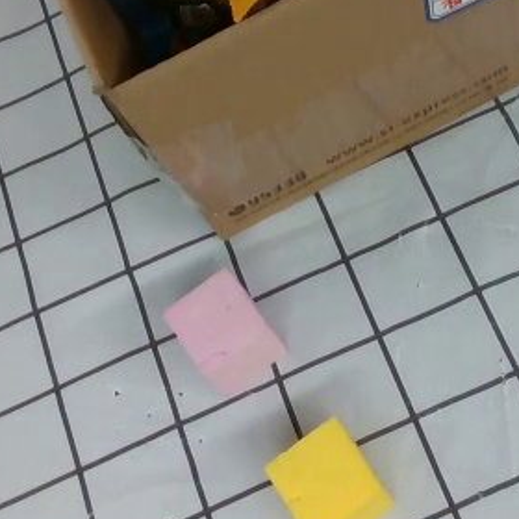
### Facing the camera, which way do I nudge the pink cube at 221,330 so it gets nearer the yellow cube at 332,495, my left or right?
left

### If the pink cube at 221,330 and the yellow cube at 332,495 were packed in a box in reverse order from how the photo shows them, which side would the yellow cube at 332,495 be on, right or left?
left

